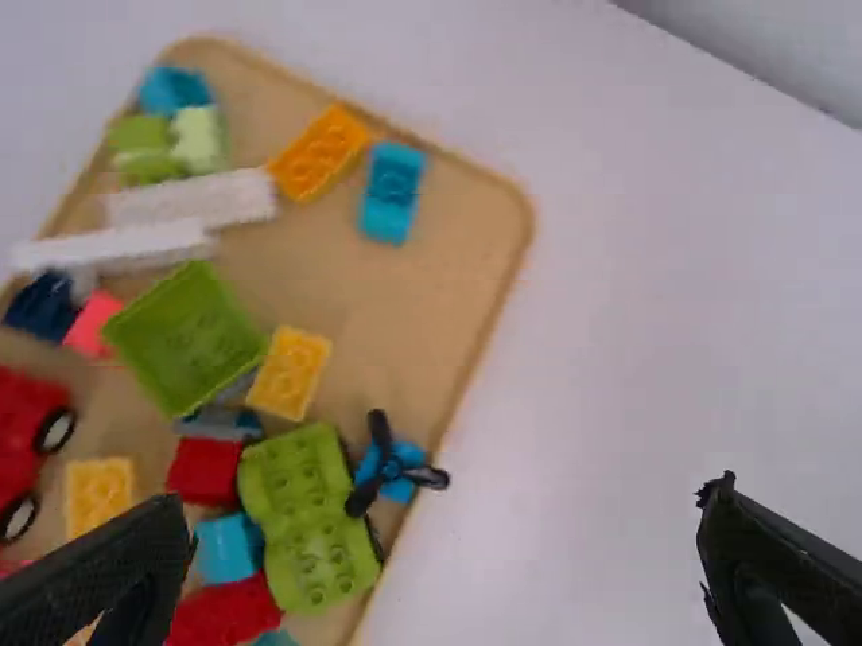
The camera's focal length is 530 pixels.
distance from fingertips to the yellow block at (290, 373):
223 mm.
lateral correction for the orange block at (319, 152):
Left 76 mm.
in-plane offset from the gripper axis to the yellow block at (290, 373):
Left 87 mm; down 82 mm.
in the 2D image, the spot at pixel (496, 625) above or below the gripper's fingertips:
Below.
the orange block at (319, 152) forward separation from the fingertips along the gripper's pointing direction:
269 mm.
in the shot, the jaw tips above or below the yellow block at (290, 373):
Below.
